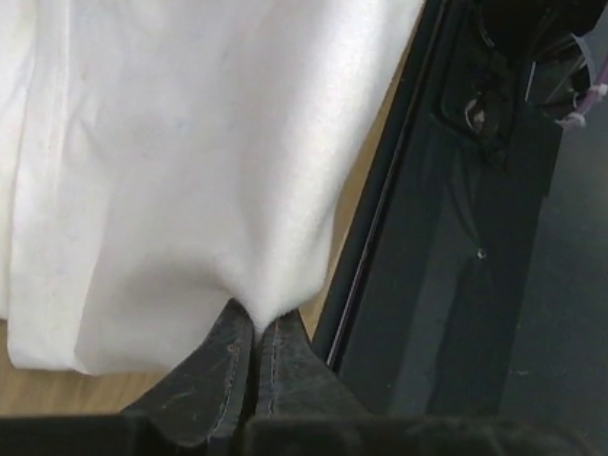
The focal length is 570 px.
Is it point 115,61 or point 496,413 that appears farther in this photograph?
point 496,413

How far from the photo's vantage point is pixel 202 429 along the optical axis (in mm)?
68

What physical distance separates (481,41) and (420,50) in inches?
1.99

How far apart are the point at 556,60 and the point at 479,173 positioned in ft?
0.473

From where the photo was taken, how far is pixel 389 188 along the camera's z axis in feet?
1.283

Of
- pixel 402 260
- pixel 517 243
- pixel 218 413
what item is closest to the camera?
pixel 218 413

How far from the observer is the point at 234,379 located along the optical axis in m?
0.090

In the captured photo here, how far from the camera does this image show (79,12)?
1.002 ft

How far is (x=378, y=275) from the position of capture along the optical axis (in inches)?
14.52

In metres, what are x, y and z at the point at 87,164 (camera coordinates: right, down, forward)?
(-0.113, -0.033, 0.293)

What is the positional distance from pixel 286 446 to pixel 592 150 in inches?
20.18

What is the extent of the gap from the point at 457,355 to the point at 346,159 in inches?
10.98

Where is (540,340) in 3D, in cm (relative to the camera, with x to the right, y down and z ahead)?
(17.0, 8.1, 41.0)

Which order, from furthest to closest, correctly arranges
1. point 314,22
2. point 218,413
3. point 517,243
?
point 517,243
point 314,22
point 218,413

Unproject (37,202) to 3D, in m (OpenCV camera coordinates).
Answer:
(-0.135, -0.013, 0.283)

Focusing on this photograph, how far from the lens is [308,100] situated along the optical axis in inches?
5.41

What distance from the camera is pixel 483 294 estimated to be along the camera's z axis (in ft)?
1.308

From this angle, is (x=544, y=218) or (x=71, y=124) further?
(x=544, y=218)

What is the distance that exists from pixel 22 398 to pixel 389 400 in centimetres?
20.9

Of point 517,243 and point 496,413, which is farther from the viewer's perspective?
point 517,243

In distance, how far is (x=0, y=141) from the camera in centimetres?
28.4

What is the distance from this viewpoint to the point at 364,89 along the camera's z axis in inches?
5.56

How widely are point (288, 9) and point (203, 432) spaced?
13.0 cm
